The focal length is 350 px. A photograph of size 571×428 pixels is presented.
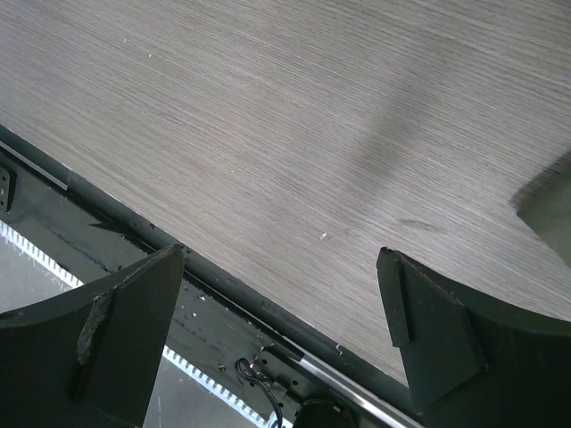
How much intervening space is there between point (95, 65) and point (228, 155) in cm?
18.9

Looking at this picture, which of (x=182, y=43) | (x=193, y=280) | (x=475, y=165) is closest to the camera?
(x=475, y=165)

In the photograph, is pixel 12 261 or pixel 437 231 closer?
pixel 437 231

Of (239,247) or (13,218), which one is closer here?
(239,247)

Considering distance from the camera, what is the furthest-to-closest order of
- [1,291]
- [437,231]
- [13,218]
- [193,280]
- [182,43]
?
1. [1,291]
2. [13,218]
3. [193,280]
4. [182,43]
5. [437,231]

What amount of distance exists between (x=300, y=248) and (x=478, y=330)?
273mm

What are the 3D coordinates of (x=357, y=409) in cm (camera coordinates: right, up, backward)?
(7.4, -20.6, -36.4)

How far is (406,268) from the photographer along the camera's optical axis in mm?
122

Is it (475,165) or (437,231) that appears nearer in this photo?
(475,165)

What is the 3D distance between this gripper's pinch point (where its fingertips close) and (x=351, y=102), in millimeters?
190

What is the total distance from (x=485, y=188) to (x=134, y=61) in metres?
0.36

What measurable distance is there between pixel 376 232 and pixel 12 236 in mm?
527

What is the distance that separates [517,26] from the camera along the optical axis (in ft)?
0.79

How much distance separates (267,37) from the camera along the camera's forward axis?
0.30 m

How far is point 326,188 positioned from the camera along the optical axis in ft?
1.05

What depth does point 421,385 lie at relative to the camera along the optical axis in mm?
107

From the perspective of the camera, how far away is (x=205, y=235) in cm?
38.5

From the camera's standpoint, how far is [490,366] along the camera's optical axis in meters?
0.07

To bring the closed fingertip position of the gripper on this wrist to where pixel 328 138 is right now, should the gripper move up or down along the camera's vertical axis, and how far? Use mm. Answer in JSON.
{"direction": "up", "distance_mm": 84}

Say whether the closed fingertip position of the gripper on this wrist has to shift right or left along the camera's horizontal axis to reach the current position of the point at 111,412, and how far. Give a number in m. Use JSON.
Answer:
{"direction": "left", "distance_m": 0.044}

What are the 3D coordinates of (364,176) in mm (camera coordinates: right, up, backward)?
(68, 33, -305)

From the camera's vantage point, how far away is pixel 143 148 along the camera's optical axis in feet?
1.27

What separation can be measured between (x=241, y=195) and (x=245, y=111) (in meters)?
0.08

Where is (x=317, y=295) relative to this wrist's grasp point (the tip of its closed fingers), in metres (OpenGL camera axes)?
(0.033, -0.065, -0.204)

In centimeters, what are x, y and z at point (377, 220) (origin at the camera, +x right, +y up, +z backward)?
(8.1, -0.6, -31.1)

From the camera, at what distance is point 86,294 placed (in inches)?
3.52

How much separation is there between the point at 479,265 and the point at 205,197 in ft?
0.88
